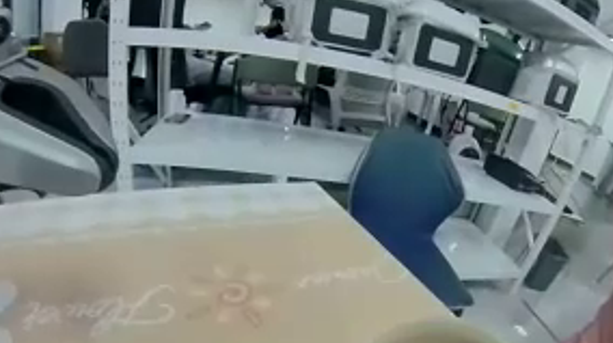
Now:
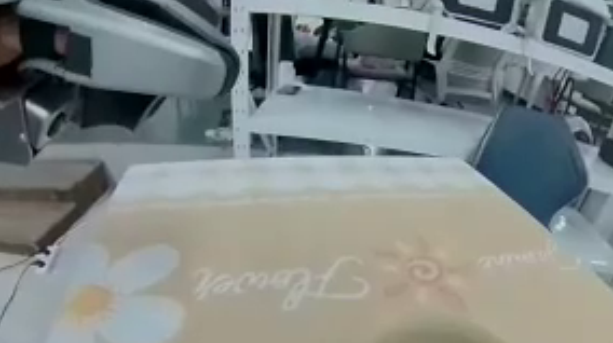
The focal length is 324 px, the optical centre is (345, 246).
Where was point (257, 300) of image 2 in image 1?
[73, 328]
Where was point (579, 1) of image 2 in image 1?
[449, 25]
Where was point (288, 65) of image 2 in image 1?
[178, 94]
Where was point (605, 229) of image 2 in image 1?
[498, 238]
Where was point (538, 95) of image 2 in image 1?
[439, 116]
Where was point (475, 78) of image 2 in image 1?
[369, 103]
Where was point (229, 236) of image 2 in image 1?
[64, 270]
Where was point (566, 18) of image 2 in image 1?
[436, 42]
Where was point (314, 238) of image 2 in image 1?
[138, 269]
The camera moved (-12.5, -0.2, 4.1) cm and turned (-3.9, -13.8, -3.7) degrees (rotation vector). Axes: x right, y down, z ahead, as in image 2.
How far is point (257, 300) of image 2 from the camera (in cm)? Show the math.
Match in image 1: (73, 328)
Lens distortion: too large to triangulate
Depth by eye ≈ 28.7 cm
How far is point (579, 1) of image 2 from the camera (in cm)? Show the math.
Match in image 1: (449, 25)
Lens distortion: too large to triangulate
Depth by eye ≈ 75.5 cm
